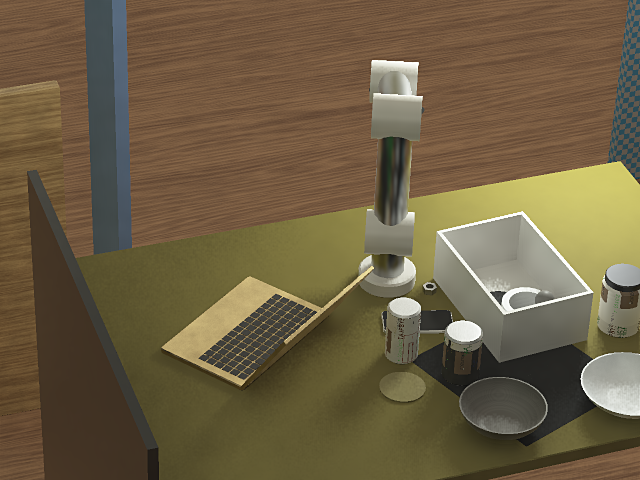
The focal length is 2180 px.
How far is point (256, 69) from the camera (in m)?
7.005
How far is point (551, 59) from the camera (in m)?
7.113
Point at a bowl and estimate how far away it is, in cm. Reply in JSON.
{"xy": [503, 407], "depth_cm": 420.8}
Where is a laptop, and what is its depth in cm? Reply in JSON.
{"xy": [249, 331], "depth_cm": 436.4}
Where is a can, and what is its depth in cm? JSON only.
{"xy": [402, 330], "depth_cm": 425.9}
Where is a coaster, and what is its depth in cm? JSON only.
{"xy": [402, 387], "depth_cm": 425.0}
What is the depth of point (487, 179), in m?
6.533
